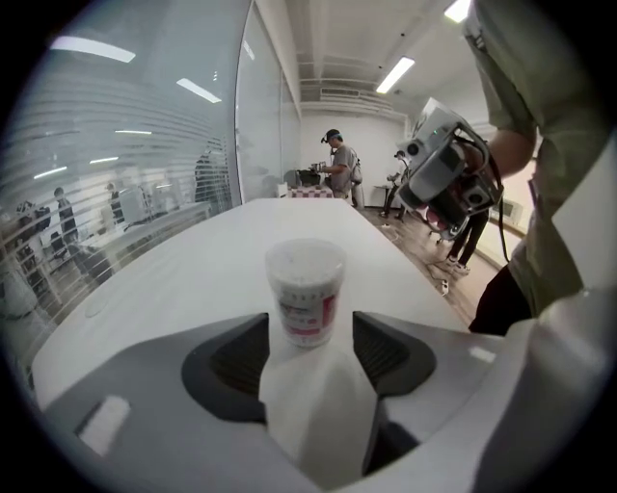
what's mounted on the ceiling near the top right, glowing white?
fluorescent light fixtures
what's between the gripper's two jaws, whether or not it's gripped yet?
a white plastic cup or tub with red print
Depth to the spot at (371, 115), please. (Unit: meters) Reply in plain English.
The spot at (371, 115) sits 2.76 meters from the camera.
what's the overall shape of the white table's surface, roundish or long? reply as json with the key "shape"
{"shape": "long"}
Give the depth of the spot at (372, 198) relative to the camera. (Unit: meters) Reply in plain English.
The camera depth at the spot at (372, 198) is 3.62 meters.
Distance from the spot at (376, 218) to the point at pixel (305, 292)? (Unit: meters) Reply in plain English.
Measured in 3D, the distance from the point at pixel (305, 292) to the spot at (376, 218) is 3.37 meters.
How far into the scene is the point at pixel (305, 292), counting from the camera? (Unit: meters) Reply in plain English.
The photo places the point at pixel (305, 292) at a depth of 0.08 meters.
